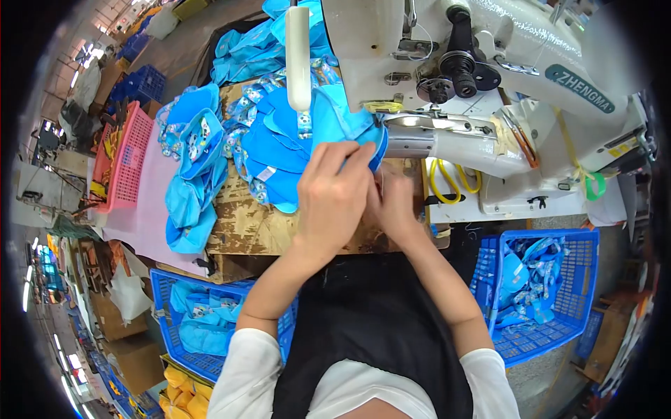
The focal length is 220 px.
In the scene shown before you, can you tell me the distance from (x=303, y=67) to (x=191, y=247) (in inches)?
22.26

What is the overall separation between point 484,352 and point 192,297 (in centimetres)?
111.0

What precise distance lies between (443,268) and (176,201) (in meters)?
0.683

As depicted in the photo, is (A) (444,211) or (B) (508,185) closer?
(B) (508,185)

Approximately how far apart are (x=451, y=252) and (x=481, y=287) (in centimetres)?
22.4

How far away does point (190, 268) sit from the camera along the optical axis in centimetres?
54.8

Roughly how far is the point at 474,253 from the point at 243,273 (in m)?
0.717

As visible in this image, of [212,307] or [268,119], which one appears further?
[212,307]

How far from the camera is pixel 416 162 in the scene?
499 mm

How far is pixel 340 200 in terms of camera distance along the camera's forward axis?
7.92 inches

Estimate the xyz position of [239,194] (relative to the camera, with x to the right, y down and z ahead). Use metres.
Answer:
(-0.276, -0.041, 0.546)

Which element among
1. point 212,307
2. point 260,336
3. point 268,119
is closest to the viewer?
point 260,336

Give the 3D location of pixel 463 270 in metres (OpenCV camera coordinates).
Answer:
(0.353, 0.173, 0.520)

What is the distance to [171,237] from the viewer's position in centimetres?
49.6

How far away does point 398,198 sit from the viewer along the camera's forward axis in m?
0.276

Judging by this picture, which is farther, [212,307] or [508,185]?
[212,307]

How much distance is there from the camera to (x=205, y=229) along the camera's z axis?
0.502 meters

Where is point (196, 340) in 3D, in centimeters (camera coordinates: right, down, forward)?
(-65.0, 59.4, 67.9)

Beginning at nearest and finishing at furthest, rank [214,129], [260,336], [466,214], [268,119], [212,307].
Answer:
1. [260,336]
2. [466,214]
3. [214,129]
4. [268,119]
5. [212,307]

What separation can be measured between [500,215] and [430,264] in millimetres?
241

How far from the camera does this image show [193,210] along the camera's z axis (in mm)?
475

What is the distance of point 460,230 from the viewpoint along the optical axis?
538 mm

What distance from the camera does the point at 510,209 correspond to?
36.6cm
